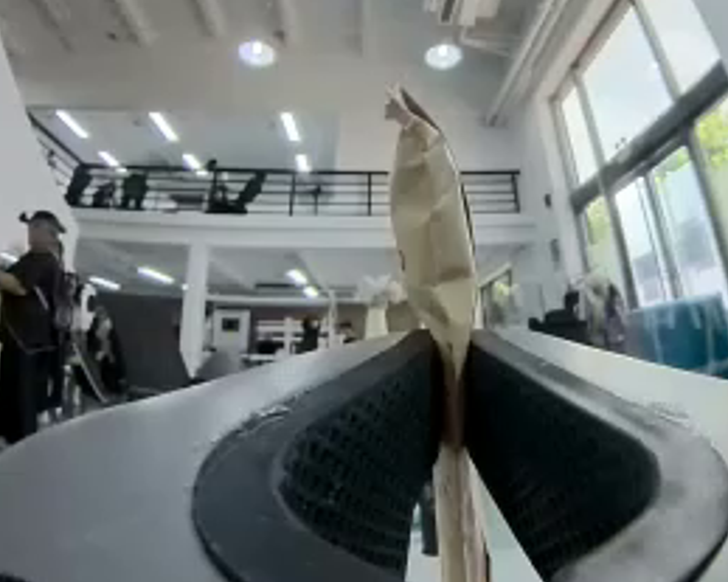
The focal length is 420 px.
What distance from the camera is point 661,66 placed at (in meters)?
3.103

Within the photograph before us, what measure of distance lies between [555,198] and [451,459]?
19.892ft

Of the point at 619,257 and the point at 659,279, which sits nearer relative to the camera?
the point at 659,279

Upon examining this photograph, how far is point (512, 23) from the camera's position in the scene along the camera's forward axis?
493.4 centimetres

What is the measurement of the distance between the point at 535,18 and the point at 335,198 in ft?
12.569

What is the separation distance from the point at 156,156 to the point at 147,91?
1.244 metres

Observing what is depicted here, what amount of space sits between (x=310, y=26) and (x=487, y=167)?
3615mm

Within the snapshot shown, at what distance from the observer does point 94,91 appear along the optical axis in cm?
597.6

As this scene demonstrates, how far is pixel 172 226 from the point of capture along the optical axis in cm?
618.5

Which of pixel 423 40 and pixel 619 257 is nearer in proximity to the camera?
pixel 619 257

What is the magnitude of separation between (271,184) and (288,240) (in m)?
1.022

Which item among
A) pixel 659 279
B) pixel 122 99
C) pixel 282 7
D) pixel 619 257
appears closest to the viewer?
pixel 659 279

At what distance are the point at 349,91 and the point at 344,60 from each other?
60.0 centimetres

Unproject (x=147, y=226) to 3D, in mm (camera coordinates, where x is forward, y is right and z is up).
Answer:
(6179, -3215, 783)

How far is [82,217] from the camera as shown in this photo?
20.170 feet

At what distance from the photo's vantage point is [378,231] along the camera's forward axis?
6.223 meters

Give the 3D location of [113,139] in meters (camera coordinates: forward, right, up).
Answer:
(6.703, -4.413, 2.283)

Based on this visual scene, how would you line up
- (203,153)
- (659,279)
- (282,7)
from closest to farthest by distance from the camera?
1. (659,279)
2. (282,7)
3. (203,153)

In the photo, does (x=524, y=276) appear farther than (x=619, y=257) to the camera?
Yes

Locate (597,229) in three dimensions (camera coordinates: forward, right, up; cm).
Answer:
(490.0, 292.1, 62.8)

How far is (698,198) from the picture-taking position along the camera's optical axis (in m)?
3.090

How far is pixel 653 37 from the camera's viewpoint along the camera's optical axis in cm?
312.8

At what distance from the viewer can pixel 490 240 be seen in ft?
20.398
